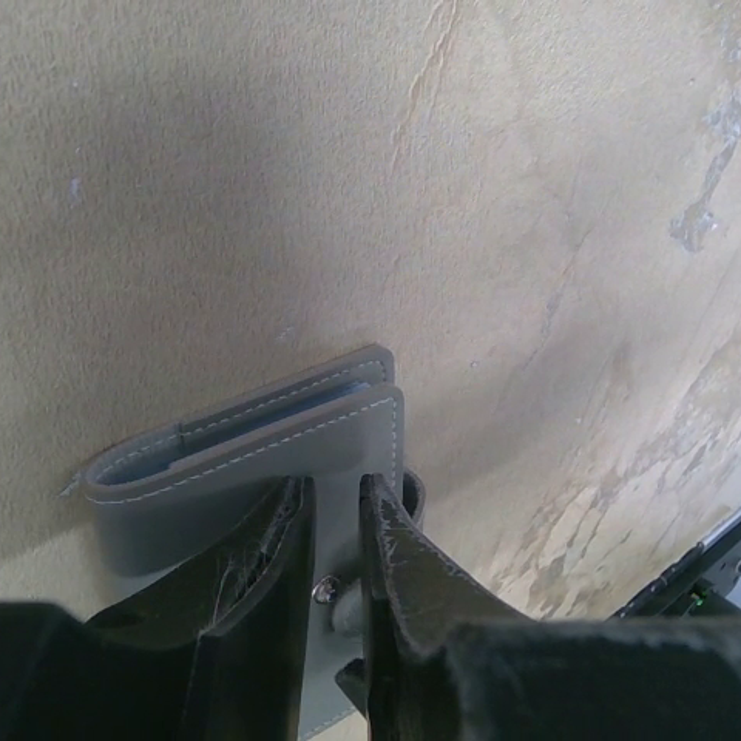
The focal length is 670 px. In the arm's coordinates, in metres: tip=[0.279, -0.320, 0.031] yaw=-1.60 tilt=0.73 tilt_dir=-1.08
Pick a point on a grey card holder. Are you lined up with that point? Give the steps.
Grey card holder: pixel (175, 482)
Where the gripper would land if lowered vertically: (279, 442)
Gap right in the image ≈ -0.032 m
Gap up in the image ≈ 0.012 m (as if seen from straight overhead; perspective puts the point's pixel below the landing spot)
Image right, in the arm's axes = (cos(yaw), sin(yaw)) = (cos(-1.60), sin(-1.60)) = (-0.029, -1.000)
Image up, in the arm's axes = (-sin(yaw), cos(yaw)) = (1.000, -0.029)
Move = gap right * image right + gap up * image up = -0.032 * (-0.029, -1.000) + 0.012 * (1.000, -0.029) = (0.013, 0.032) m
Target = tip + move = (0.279, -0.320) + (0.013, 0.032) = (0.292, -0.288) m
Distance to move = sqrt(0.013^2 + 0.032^2) = 0.035 m
Lined up (within 0.02 m)? 0.035 >= 0.02, so no
